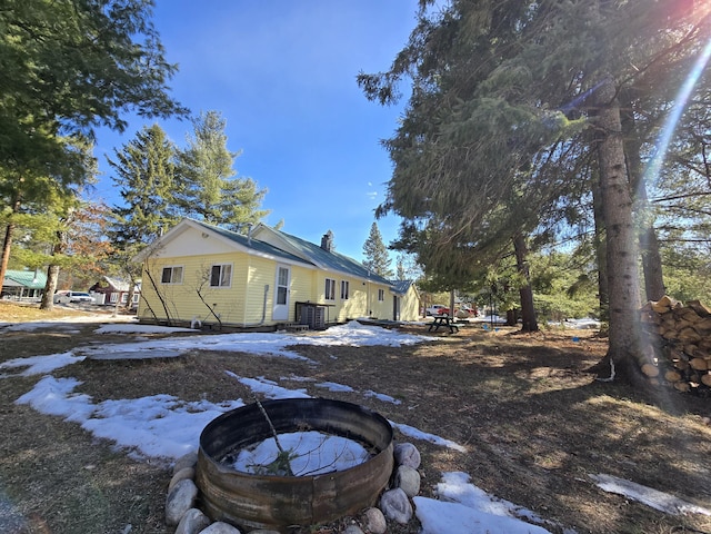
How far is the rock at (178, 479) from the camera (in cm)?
199.9
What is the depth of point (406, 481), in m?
2.118
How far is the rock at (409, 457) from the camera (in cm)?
235.4
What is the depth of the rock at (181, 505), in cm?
180.3
